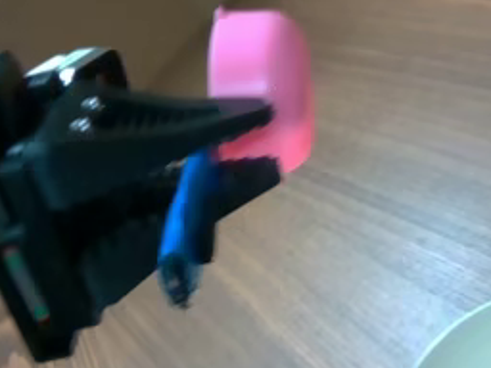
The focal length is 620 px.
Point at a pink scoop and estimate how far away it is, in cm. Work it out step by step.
Pixel: (256, 52)
Endpoints: (210, 91), (311, 91)
Apparent span = 311 − 210 = 101 px
True span ≈ 4.1 cm
Depth = focal length × true span / apparent span = 620 × 4.1 / 101 = 25.2 cm
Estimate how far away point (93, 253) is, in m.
0.21
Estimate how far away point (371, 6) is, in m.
0.72
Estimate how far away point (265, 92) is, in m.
0.23
